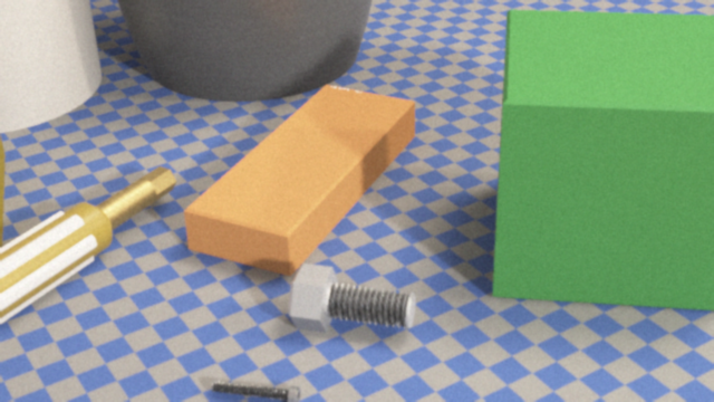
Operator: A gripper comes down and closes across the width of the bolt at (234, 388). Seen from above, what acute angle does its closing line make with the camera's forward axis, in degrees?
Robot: Approximately 11°.
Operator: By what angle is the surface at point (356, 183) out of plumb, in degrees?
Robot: Approximately 0°.
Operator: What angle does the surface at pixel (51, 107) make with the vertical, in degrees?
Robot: Approximately 0°.
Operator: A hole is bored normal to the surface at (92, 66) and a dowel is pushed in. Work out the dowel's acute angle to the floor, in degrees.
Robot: Approximately 0°.
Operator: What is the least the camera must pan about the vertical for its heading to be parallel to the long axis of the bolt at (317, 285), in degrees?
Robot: Approximately 75°.
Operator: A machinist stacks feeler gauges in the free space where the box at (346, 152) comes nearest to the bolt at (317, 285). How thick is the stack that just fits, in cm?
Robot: Approximately 1.2 cm.
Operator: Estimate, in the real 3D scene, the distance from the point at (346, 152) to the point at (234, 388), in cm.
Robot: Approximately 10.2 cm.
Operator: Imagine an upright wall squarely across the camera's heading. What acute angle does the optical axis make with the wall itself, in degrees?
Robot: Approximately 58°.
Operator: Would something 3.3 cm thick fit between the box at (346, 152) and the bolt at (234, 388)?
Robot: Yes.
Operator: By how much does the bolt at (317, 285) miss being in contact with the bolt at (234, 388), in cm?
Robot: Approximately 2.2 cm.
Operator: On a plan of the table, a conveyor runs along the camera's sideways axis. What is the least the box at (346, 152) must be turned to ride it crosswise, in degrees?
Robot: Approximately 26°.
